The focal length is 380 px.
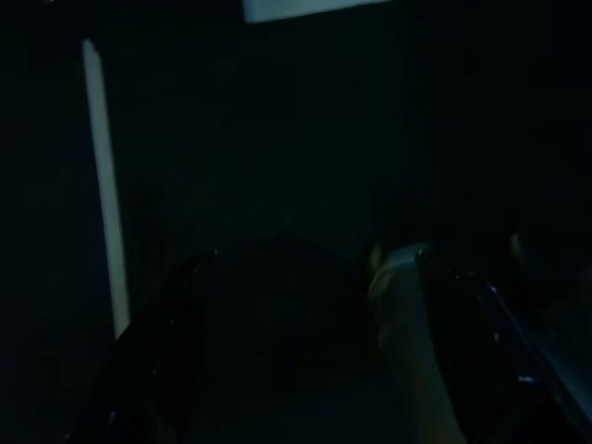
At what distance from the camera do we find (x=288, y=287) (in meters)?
0.663

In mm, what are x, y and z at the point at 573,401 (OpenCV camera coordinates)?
(46, 30, 62)

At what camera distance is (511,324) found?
73mm

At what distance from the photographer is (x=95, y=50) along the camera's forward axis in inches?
27.12

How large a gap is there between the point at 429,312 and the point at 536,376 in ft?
0.130

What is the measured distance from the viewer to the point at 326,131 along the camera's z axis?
64.1 cm

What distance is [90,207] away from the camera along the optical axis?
0.708 meters

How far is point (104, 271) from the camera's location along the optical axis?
0.714m

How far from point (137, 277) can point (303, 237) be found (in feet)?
1.068

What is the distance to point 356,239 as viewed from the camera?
2.093 feet

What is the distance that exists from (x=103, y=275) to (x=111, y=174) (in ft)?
0.635

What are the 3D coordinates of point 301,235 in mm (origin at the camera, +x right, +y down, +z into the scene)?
(5, 23, 654)

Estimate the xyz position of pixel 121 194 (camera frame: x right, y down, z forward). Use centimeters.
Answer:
(-33.0, -5.1, 69.7)

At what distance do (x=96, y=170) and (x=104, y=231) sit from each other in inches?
4.56

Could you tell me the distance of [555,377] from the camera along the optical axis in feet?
0.207

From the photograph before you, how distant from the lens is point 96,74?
2.268 feet
